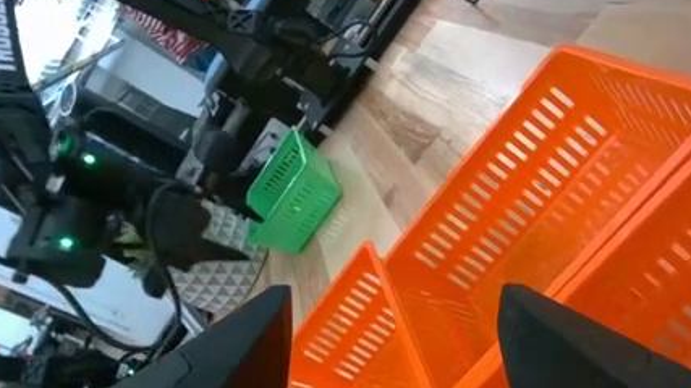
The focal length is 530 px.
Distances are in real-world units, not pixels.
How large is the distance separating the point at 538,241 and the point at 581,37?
165mm

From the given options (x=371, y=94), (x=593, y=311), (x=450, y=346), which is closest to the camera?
(x=593, y=311)

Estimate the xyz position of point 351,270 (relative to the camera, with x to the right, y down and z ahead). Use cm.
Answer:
(0.4, 5.0, 33.6)

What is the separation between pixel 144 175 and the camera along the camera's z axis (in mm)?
513

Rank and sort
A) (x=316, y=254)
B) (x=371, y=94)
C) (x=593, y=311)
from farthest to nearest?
(x=371, y=94) > (x=316, y=254) > (x=593, y=311)

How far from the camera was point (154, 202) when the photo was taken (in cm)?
47.9

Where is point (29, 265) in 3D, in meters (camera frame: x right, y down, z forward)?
(-0.261, 0.060, 0.432)

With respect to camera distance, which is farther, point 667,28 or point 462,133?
point 462,133

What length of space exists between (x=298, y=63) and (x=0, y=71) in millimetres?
356

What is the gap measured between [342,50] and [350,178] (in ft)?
0.931

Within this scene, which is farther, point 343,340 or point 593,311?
point 343,340

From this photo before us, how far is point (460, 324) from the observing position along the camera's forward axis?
29.3 cm

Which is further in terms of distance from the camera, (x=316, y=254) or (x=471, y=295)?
(x=316, y=254)

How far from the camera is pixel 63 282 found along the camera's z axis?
0.447m

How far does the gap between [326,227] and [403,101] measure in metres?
0.169

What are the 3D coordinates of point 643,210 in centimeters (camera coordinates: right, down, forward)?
(10.1, 0.6, 17.7)

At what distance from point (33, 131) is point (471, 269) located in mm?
387

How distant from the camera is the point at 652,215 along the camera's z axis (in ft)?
0.575

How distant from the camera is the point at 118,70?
358.5cm

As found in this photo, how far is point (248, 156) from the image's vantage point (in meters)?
1.262

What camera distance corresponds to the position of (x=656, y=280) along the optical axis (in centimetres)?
19.0

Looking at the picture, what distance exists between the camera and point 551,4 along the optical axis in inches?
17.25

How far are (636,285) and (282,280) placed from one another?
479mm
